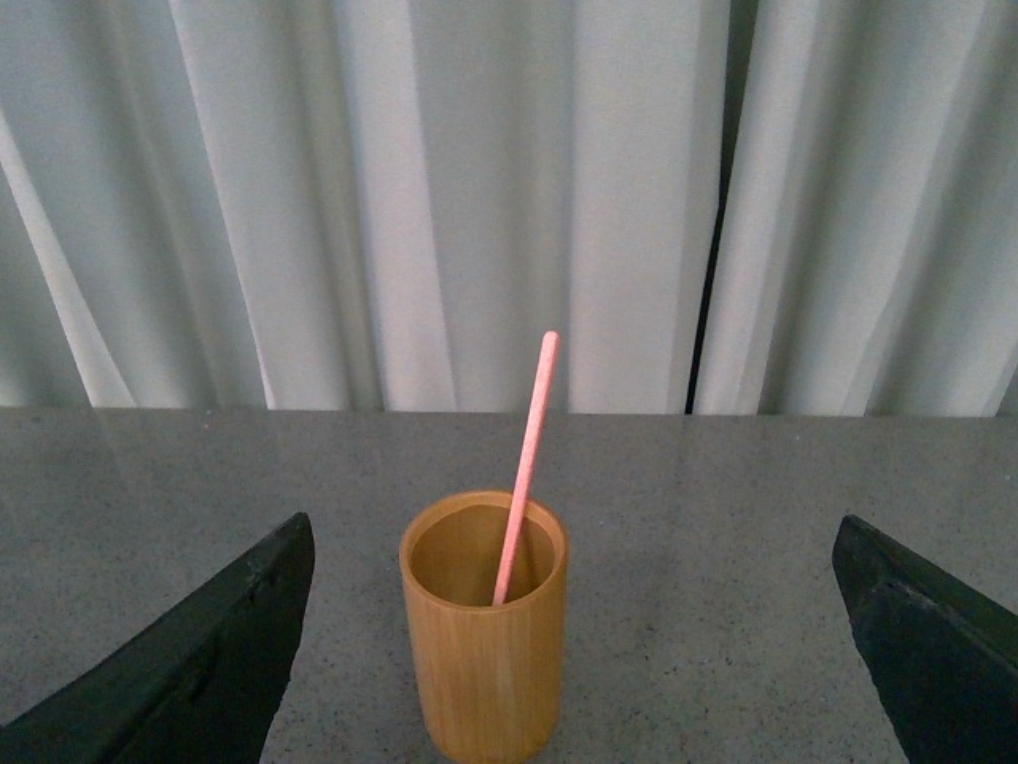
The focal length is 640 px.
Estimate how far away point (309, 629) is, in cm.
41.8
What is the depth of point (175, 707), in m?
0.067
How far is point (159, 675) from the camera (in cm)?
6.6
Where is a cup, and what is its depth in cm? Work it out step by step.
Pixel: (485, 661)
Edge pixels: (409, 627), (563, 627)
Size in pixels = 563 - 409 = 154 px
True size ≈ 7.4 cm
Depth = focal length · true size / size in pixels = 640 · 7.4 / 154 = 30.8 cm
